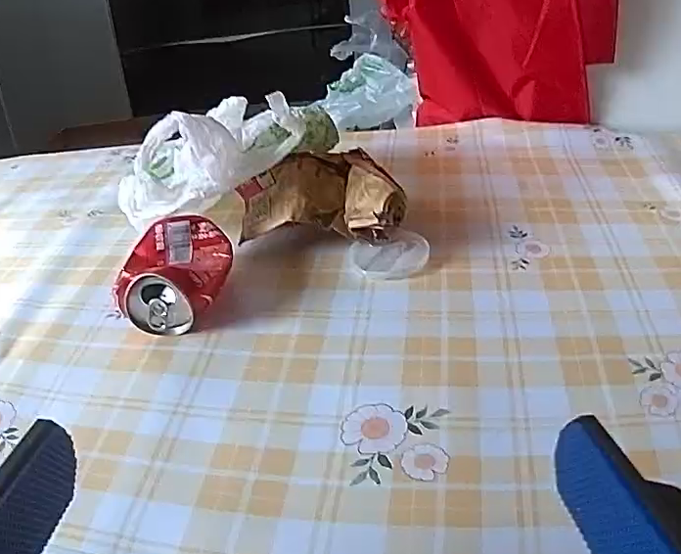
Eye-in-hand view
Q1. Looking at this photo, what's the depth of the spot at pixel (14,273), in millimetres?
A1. approx. 538 millimetres

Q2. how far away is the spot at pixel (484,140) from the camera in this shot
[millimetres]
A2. approx. 695 millimetres

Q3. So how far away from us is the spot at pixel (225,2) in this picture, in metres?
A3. approx. 1.988 metres

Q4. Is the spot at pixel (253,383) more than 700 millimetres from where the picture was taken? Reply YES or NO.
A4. NO

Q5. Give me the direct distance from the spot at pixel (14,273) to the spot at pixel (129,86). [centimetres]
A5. approx. 188.9 centimetres

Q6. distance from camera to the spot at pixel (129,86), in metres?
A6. approx. 2.197 metres

